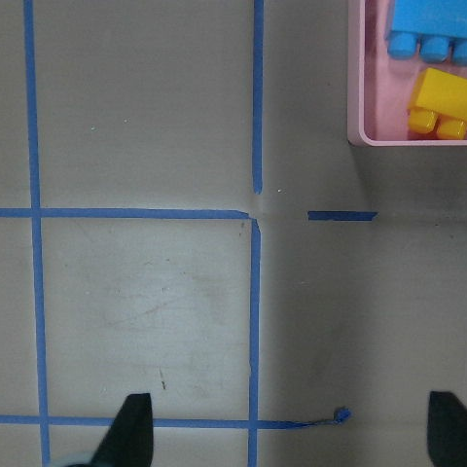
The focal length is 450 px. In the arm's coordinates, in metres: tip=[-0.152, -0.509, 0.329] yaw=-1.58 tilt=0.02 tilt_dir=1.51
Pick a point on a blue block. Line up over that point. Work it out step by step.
Blue block: at (444, 24)
Going straight down, the gripper lands at: (274, 255)
Offset right in the image ≈ 0.162 m
Offset up in the image ≈ 0.225 m
Image right, in the arm's axes = (cos(yaw), sin(yaw)) = (cos(-1.58), sin(-1.58)) = (-0.009, -1.000)
Image up, in the arm's axes = (-sin(yaw), cos(yaw)) = (1.000, -0.009)
Move = offset right × image right + offset up × image up = 0.162 × (-0.009, -1.000) + 0.225 × (1.000, -0.009) = (0.224, -0.164) m
Goal = tip + move = (-0.152, -0.509) + (0.224, -0.164) = (0.072, -0.673) m
Length of the move = √(0.224² + (-0.164)²) = 0.278 m
Lined up already (within 0.02 m)? 0.278 ≥ 0.02, so no
